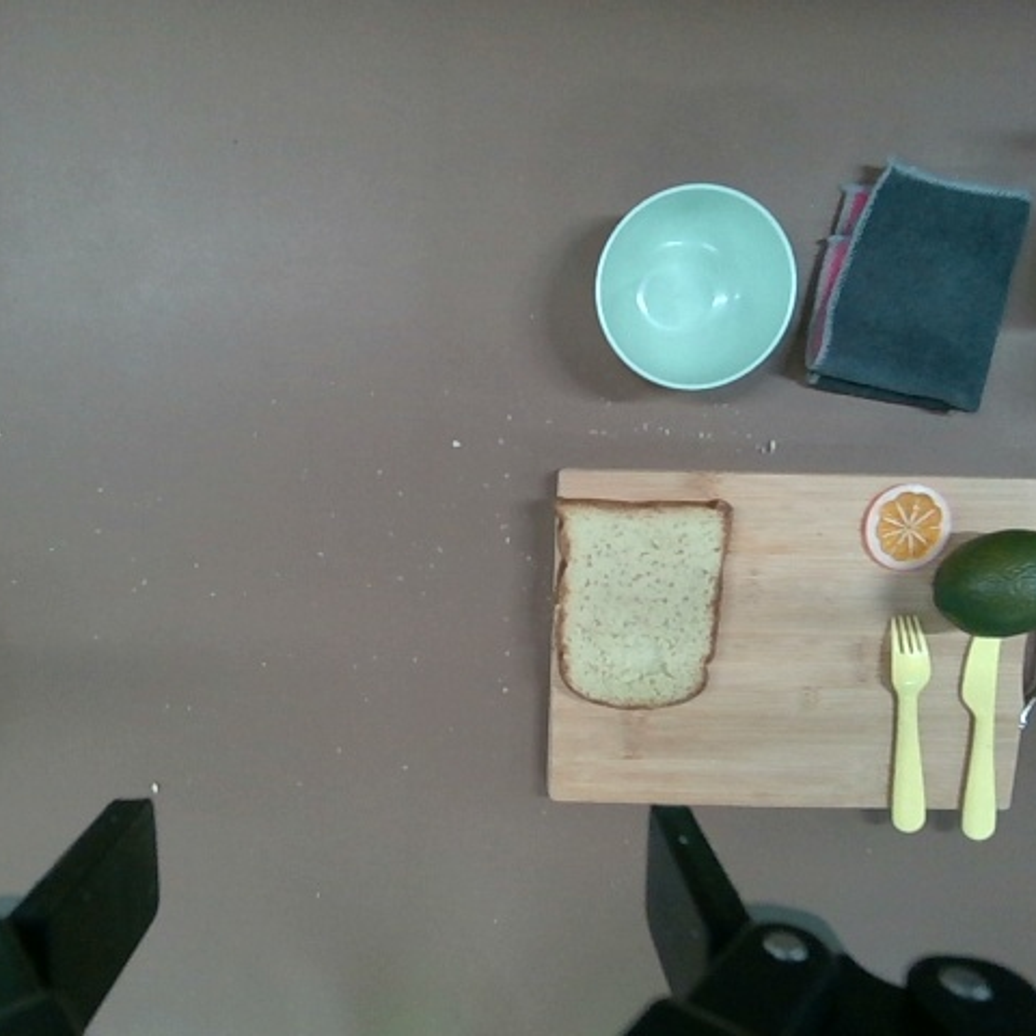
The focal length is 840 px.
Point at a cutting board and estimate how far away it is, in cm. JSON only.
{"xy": [788, 728], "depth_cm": 58.4}
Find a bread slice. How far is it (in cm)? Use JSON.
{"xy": [639, 583], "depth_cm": 55.2}
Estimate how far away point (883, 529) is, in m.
0.554
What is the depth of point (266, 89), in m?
0.539
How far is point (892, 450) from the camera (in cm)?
56.3
